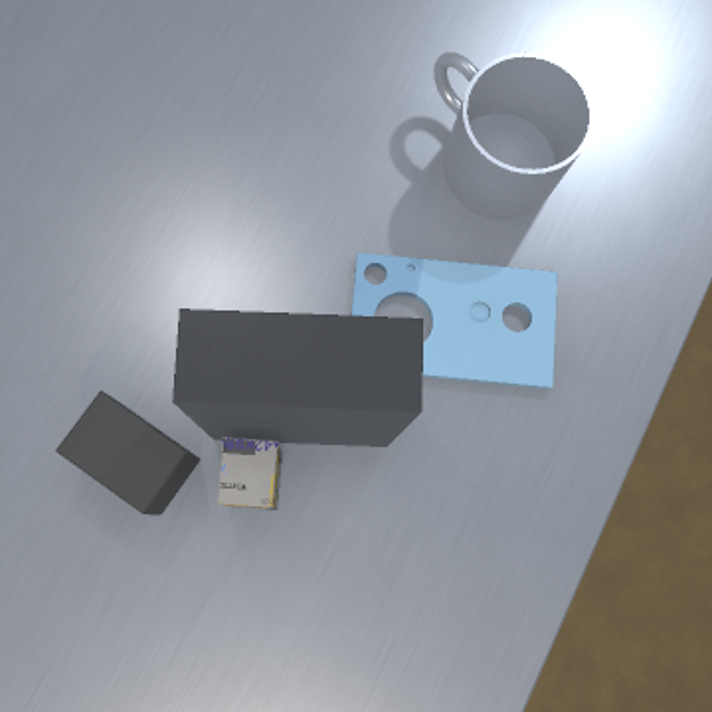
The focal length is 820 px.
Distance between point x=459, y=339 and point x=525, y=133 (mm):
175
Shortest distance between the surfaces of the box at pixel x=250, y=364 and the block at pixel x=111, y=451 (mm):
16
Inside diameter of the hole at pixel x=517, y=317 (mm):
22
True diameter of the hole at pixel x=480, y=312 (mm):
16
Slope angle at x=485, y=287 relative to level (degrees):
0
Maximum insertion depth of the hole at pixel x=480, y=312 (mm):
4
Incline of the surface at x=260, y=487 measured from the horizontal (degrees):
0
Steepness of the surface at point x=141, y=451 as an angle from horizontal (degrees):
0
